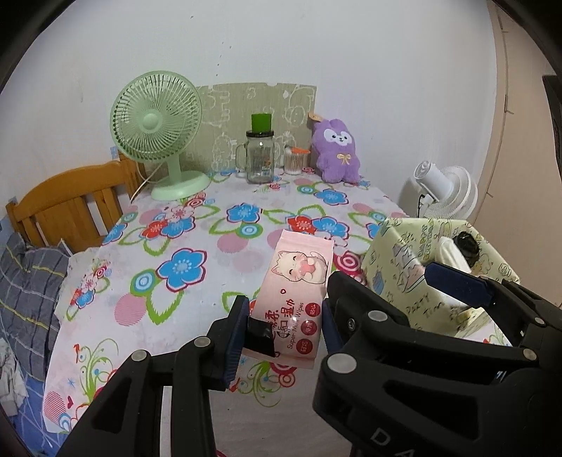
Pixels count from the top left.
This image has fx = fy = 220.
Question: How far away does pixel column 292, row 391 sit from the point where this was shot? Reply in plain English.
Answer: Roughly 17.8 centimetres from the viewpoint.

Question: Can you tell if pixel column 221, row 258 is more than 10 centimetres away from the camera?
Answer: Yes.

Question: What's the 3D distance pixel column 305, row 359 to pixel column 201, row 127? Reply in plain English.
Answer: It comes to 66.9 centimetres.

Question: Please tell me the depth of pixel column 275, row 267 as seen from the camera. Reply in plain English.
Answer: 13.5 centimetres, roughly.

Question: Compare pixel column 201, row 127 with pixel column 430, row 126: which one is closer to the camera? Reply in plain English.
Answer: The nearer one is pixel column 201, row 127.

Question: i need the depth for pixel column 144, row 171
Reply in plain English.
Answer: Around 57.2 centimetres.

